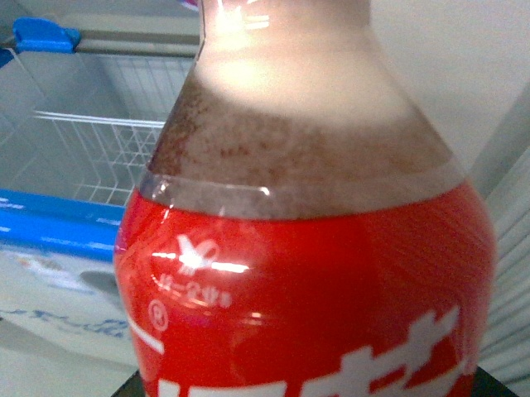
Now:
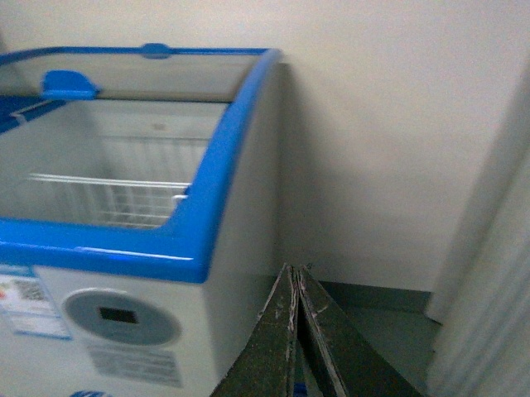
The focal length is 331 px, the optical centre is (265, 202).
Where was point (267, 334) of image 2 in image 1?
on the gripper
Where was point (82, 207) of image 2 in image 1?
[92, 139]
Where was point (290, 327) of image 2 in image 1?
on the gripper
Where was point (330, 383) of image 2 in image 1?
on the gripper
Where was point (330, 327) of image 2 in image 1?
on the gripper
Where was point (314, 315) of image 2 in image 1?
on the gripper
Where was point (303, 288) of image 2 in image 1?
on the gripper
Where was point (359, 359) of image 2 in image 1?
on the gripper
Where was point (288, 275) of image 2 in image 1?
on the gripper
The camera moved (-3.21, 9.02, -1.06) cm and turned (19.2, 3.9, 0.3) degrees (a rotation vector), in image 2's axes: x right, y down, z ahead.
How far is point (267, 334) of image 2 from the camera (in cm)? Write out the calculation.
Same point in image 1: it moves with the camera, so can't triangulate
Estimated depth ≈ 7.0 cm
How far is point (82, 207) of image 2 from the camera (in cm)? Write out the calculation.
Same point in image 1: (92, 139)
Lens distortion: small
Corrected for the turn = (92, 139) rotated by (-19.2, -3.9, -0.3) degrees = (63, 252)
Disparity in y = 252 - 207 = 45 px
Pixels from centre = 252 - 202 = 50 px
Depth = (focal length × move down - pixels from centre × move ahead) / disparity = (331 × 9.02 - 50 × (-1.06)) / 45 = (2985.62 - (-53)) / 45 = 3038.62 / 45 = 67.5 cm
